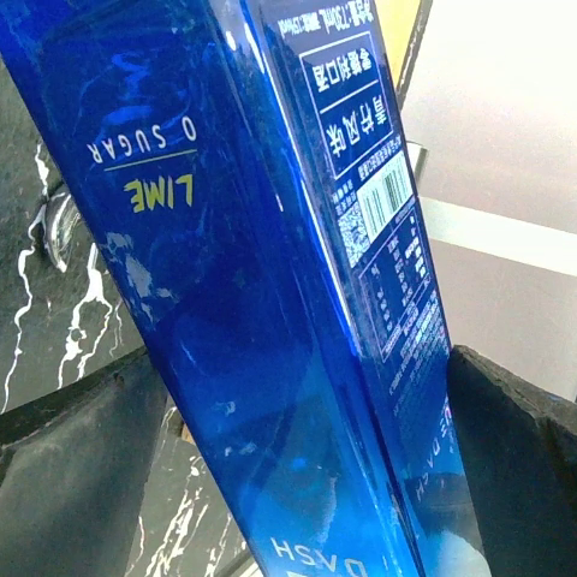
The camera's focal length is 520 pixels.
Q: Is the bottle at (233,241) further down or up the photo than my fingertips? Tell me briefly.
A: In the photo, the bottle at (233,241) appears further up.
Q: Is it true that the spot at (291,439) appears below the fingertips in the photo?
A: Yes.
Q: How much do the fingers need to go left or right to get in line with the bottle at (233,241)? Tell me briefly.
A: For the bottle at (233,241): 1.2 centimeters left.
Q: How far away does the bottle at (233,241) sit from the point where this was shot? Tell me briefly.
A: 9.5 centimeters from the camera.
